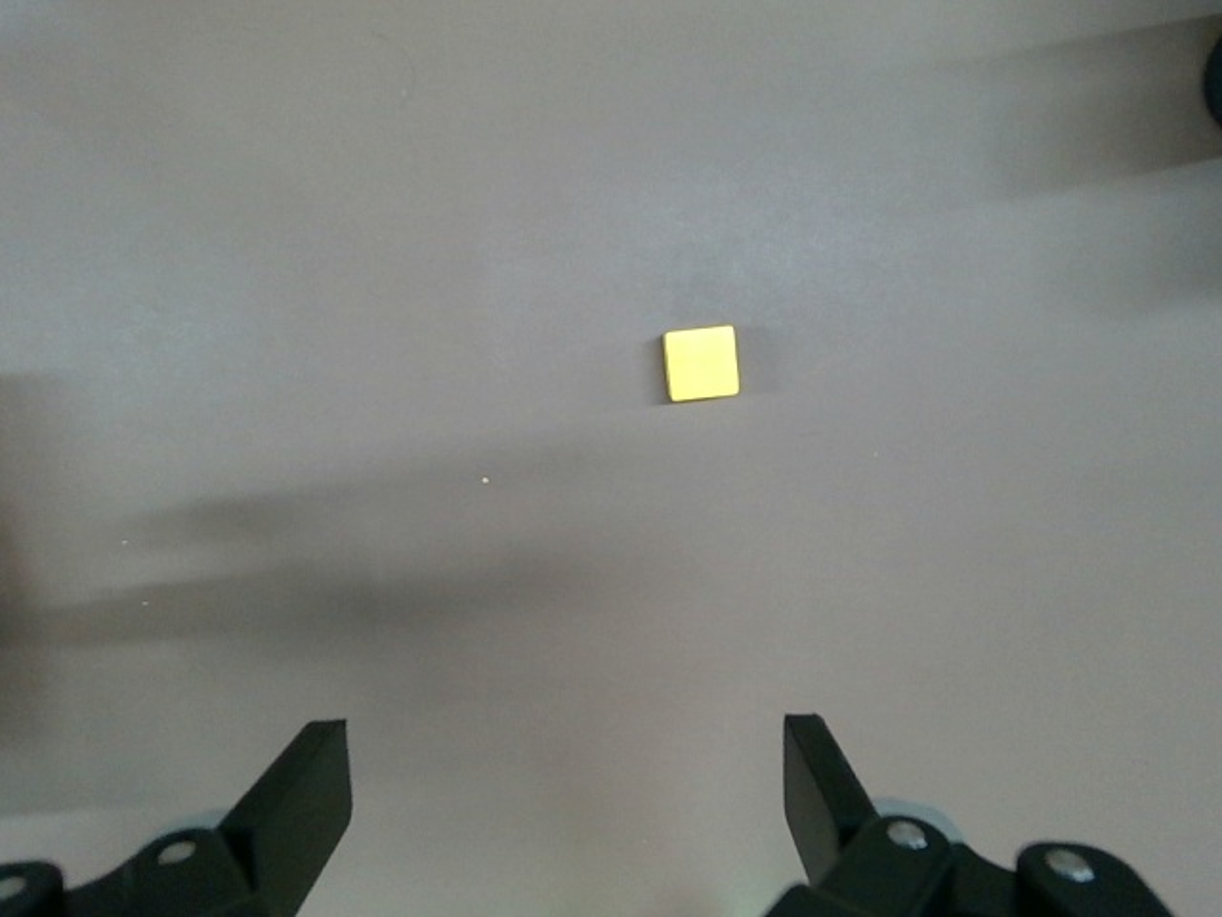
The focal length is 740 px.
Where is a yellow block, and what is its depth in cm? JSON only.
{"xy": [701, 362], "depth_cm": 52.9}
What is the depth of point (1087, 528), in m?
0.582
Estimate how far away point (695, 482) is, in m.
0.588
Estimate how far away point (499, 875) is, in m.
0.652
